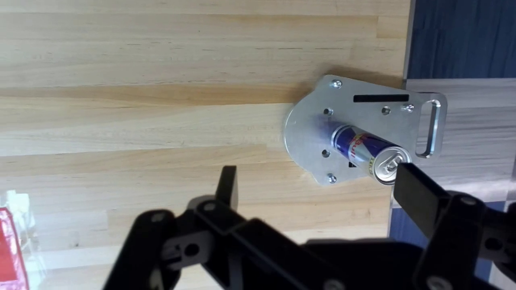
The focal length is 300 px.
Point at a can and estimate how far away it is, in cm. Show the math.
Pixel: (371, 153)
Endpoints: (358, 167), (378, 137)
Apparent size = sqrt((378 - 358)^2 + (167 - 137)^2) = 36 px
True size ≈ 4.8 cm
Distance = focal length * true size / apparent size = 300 * 4.8 / 36 = 40.0 cm
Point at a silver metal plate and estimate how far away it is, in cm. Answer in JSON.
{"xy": [311, 125], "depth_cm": 47.5}
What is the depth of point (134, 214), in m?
0.493
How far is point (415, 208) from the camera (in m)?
0.140
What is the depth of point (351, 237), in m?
0.561
